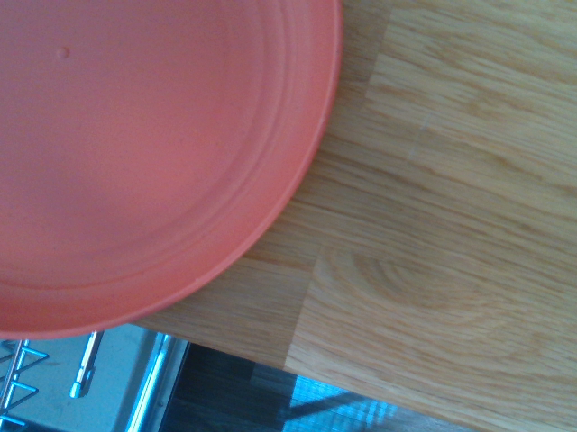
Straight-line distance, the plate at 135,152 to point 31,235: 2.1 inches.
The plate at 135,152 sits 8.9 inches from the camera.
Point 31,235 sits 8.9 inches from the camera.
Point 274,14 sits 8.8 inches from the camera.
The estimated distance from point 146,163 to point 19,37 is 2.9 inches.
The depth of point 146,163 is 8.9 inches.
